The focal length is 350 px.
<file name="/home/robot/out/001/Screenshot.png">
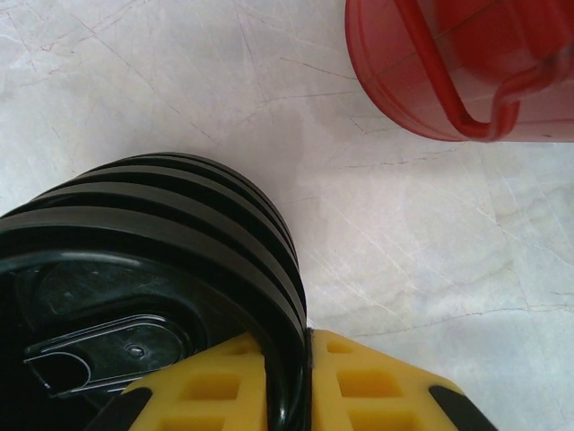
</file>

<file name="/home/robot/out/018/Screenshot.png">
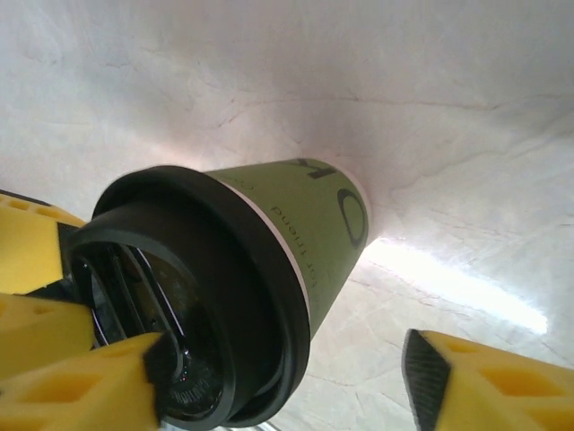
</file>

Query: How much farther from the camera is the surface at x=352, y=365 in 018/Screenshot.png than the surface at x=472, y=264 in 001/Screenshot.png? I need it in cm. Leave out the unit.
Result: 6.8
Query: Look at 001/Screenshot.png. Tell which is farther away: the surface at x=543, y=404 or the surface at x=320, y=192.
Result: surface at x=543, y=404
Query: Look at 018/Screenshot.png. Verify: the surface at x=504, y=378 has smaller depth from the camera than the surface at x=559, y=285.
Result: yes
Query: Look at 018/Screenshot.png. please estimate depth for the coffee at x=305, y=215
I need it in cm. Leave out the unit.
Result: 11.4
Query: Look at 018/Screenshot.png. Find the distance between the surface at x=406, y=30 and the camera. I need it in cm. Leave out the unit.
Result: 15.2
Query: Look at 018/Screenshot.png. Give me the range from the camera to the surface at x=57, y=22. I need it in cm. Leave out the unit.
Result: 26.9
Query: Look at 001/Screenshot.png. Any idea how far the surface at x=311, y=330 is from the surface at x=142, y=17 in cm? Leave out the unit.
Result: 12.3
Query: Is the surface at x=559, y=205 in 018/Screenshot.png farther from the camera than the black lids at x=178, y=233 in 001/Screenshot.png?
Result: yes
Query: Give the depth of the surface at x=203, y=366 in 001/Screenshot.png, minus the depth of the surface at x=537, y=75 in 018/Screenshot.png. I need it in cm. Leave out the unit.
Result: -6.3
